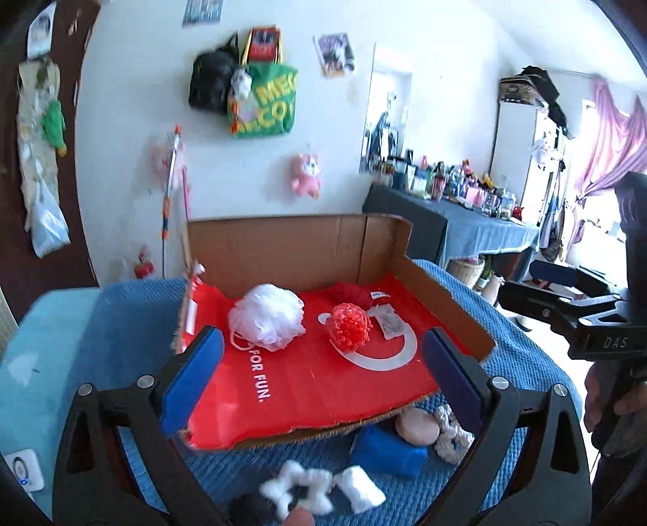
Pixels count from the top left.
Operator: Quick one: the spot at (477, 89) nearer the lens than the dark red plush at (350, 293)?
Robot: No.
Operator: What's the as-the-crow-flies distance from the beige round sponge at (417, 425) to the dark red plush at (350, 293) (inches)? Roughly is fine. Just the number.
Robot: 9
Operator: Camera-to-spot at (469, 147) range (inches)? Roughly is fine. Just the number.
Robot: 63
